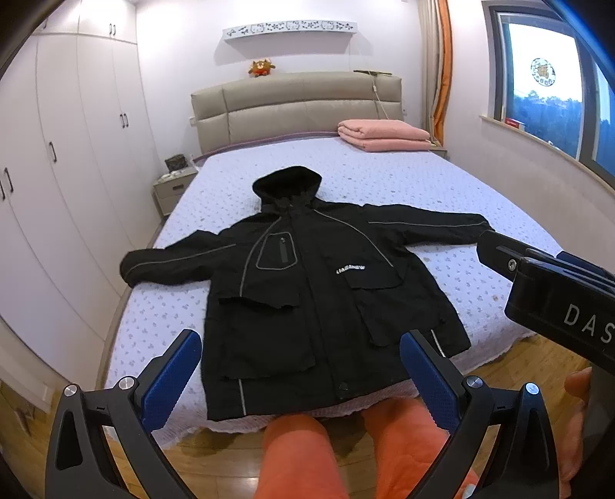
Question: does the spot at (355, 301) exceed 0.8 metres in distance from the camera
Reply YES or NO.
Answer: NO

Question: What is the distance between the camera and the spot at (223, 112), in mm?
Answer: Roughly 1716 millimetres from the viewpoint.

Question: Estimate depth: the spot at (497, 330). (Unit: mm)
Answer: Somewhere near 443 millimetres.

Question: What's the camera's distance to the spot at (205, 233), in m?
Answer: 0.726 metres.

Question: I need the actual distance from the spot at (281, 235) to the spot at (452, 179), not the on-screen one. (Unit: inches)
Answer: I get 42.0 inches.

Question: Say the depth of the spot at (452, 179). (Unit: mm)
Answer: 1112 millimetres from the camera.

